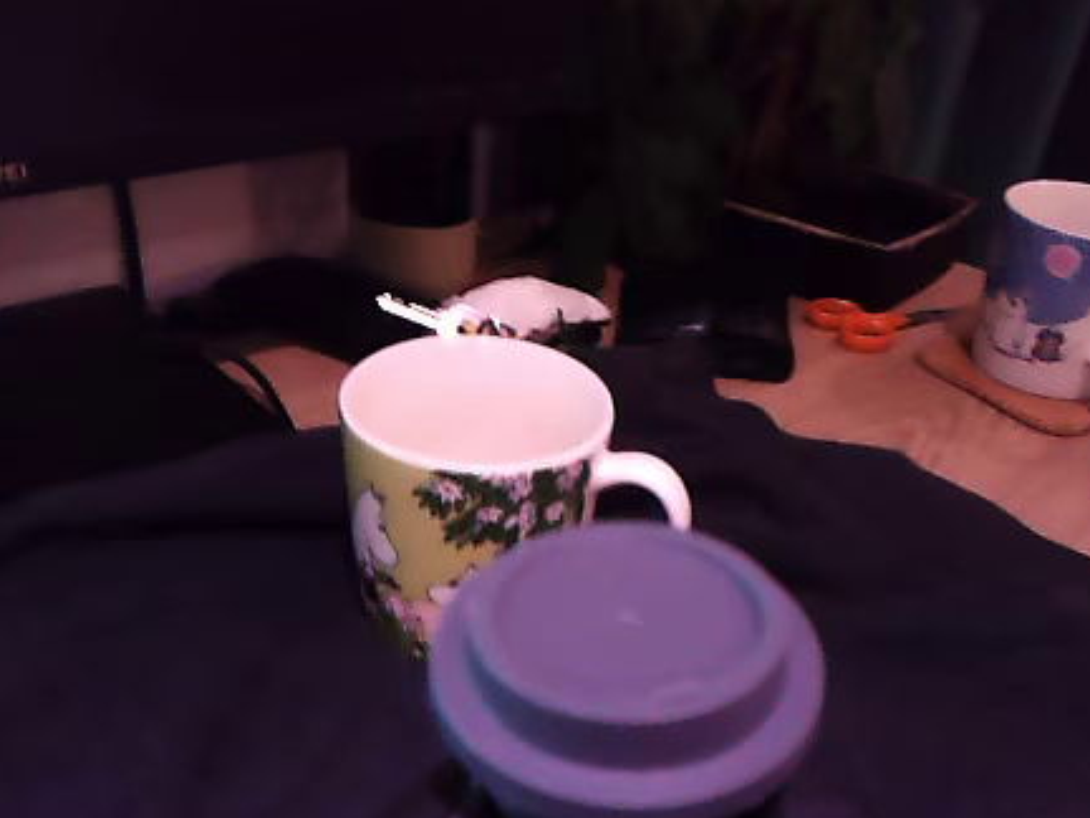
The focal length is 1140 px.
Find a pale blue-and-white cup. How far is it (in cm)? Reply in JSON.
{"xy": [1073, 289], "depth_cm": 51.0}
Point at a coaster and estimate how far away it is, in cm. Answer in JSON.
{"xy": [1015, 387], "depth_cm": 54.6}
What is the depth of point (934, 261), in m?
0.65
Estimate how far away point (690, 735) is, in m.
0.09
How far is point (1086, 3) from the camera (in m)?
0.91
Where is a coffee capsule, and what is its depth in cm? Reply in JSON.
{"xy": [624, 680], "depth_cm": 9.4}
